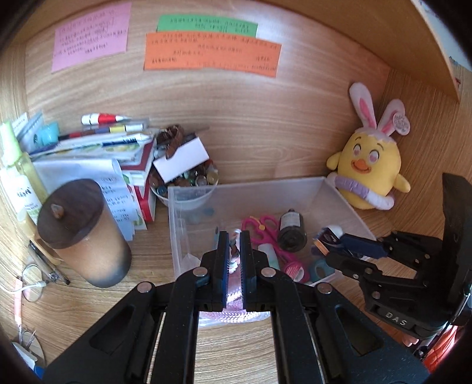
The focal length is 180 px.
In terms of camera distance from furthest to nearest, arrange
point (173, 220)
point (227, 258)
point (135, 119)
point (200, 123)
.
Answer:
point (200, 123) > point (135, 119) > point (173, 220) > point (227, 258)

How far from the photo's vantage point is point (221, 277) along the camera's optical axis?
2.93 inches

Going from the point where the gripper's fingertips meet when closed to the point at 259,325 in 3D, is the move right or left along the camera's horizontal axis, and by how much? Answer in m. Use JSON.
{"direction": "right", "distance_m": 0.027}

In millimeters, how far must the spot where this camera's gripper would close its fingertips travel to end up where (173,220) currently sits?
82

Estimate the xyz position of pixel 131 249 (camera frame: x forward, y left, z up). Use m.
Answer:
(0.220, 0.150, -0.084)

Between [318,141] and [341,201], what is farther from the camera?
[318,141]

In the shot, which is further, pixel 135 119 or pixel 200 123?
pixel 200 123

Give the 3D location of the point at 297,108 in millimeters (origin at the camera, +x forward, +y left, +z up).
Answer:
(303, -115, 154)

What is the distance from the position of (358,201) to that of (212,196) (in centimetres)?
29.4

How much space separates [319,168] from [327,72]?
0.238 m

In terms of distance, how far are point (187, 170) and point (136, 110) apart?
131mm

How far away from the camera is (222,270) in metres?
0.079

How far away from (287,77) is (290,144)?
0.140m

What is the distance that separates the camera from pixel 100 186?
171mm

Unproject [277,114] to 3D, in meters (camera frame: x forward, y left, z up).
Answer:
(0.303, -0.075, 0.139)

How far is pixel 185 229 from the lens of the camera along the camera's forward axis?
256 millimetres

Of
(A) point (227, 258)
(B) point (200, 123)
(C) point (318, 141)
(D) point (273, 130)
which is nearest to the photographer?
(A) point (227, 258)

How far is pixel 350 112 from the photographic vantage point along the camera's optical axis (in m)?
0.328

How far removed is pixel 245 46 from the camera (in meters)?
0.210

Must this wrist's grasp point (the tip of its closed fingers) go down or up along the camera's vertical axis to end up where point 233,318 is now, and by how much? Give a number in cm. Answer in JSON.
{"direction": "down", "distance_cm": 5.7}

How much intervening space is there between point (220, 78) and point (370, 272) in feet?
1.006

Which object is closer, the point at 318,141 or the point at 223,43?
the point at 223,43

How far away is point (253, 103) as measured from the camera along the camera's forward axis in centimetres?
28.0

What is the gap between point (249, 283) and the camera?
0.233 ft

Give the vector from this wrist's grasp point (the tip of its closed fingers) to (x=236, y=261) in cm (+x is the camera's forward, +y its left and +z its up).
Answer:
(-0.7, -0.1, -1.6)

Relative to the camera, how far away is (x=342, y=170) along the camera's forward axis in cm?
34.9

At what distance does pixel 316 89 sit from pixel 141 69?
0.302m
